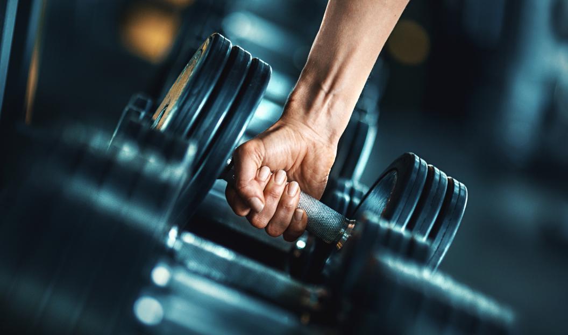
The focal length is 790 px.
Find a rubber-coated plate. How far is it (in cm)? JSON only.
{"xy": [225, 139], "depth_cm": 67.9}
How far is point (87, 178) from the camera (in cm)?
53.7
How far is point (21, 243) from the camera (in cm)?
52.3
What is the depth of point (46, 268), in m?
0.522
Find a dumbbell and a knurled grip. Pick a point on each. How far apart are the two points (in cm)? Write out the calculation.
Dumbbell: pixel (229, 113), depth ~ 68.4 cm
Knurled grip: pixel (316, 216), depth ~ 72.4 cm
Gap across the image ~ 12.0 cm
Depth gap = 72.4 - 68.4 = 4.0 cm
Straight-line distance = sqrt(gap across the image**2 + depth gap**2) = sqrt(12.0**2 + 4.0**2) = 12.6 cm
